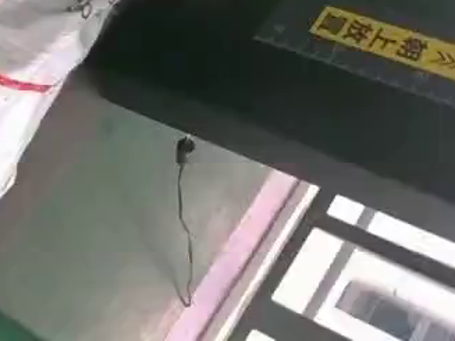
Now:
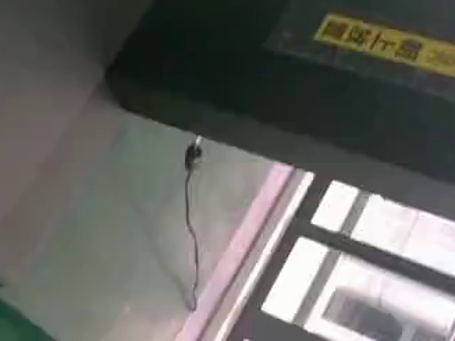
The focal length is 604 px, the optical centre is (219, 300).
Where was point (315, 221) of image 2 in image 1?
[331, 213]
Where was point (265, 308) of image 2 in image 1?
[275, 297]
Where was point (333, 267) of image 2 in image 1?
[347, 260]
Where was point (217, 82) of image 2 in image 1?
[204, 77]
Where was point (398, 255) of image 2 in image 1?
[415, 251]
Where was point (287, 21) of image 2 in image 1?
[283, 13]
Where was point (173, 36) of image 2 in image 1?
[161, 25]
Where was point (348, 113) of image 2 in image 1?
[341, 117]
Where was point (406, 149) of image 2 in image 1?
[401, 160]
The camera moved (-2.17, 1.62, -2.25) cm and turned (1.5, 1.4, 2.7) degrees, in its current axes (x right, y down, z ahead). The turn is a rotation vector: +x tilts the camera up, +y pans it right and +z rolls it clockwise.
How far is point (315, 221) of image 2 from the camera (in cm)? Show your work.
In image 1: (331, 213)
Lens distortion: small
With the camera's turn undone = (331, 213) rotated by (-1.5, -1.4, -2.7) degrees = (312, 225)
Disparity in y = 225 − 221 = 4 px, too small to triangulate
Estimated depth ≈ 345.0 cm
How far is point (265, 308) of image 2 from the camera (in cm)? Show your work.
In image 1: (275, 297)
Lens distortion: small
With the camera's turn undone = (275, 297) rotated by (-1.5, -1.4, -2.7) degrees = (260, 311)
Disparity in x = 260 − 265 = -5 px, too small to triangulate
Estimated depth ≈ 325.7 cm
